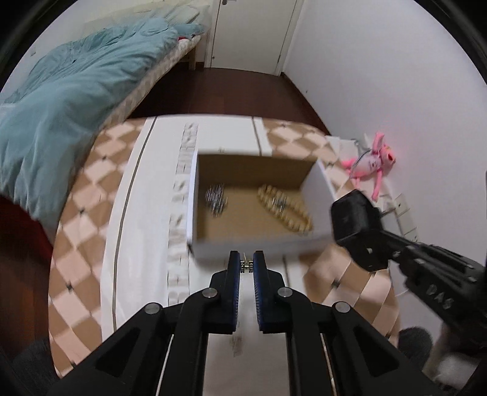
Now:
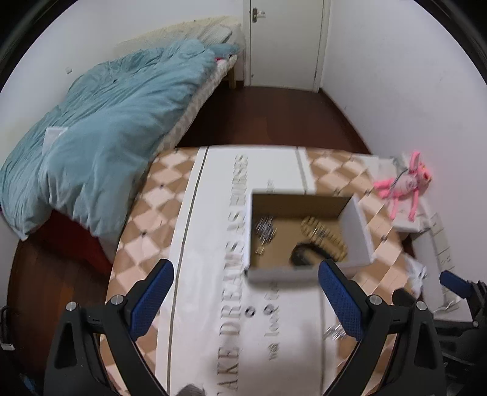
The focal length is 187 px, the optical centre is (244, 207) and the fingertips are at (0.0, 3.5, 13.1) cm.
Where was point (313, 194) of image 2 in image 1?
[270, 155]
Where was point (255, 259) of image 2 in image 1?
[203, 233]
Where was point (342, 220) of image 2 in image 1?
[305, 189]
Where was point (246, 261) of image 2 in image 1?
[188, 233]
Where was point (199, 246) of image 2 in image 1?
[140, 222]
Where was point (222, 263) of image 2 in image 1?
[166, 240]
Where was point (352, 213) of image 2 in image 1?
[317, 179]
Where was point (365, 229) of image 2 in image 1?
[334, 195]
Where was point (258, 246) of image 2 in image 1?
[208, 218]
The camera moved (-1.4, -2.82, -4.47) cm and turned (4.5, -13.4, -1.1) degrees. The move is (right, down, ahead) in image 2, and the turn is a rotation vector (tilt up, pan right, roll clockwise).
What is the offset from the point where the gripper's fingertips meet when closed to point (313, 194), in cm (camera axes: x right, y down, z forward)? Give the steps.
In image 1: (270, 155)
Lens distortion: small
Without the rotation = (270, 155) rotated by (-4.5, 13.4, 1.1) degrees = (317, 169)
Shift in y = 169 - 194 = -25 px
Pixels from centre = 169 - 207 = -38 px
Depth = (focal length * move down - pixels from centre * move ahead) / shift = (187 * (-2.82) - (-38) * (-4.47)) / (-25) = (-527.34 - 169.86) / (-25) = -697.2 / (-25) = 27.9 cm
Right of the camera ~ 10.8 cm
Down from the camera ~ -2.0 cm
Offset = (right, down, depth) - fingertips = (10.8, -2.0, 27.9) - (0.0, 3.5, 13.1) = (10.8, -5.5, 14.8) cm
If I closed now, would that point be between the fingertips? no
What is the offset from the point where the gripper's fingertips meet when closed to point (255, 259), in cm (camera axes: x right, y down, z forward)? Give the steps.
In image 1: (203, 233)
Lens distortion: too large to triangulate
Depth ~ 28.7 cm
Right of the camera ~ 1.7 cm
Down from the camera ~ 8.3 cm
Offset = (right, down, depth) - fingertips = (1.7, 8.3, 28.7) - (0.0, 3.5, 13.1) = (1.7, 4.8, 15.6) cm
If I closed now, would that point be between the fingertips? no
